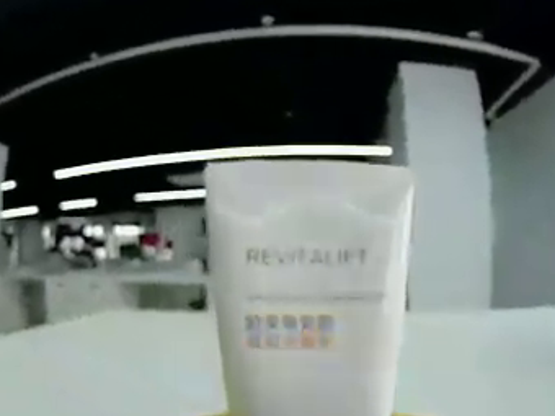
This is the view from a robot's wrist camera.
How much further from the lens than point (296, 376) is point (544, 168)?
2.38 meters
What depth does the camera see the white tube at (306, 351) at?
0.08 meters
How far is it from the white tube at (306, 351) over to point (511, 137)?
3.99 meters
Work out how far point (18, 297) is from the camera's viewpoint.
2.77 meters
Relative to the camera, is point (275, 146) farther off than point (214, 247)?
yes
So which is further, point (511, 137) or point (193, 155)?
point (193, 155)
